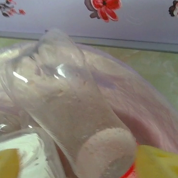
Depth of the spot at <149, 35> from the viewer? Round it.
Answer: 48 cm.
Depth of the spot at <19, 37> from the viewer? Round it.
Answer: 61 cm.
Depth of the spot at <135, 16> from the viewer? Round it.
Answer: 44 cm.
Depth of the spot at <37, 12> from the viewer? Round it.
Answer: 52 cm.
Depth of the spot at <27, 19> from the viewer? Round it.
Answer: 56 cm.
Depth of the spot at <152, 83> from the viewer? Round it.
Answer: 44 cm.
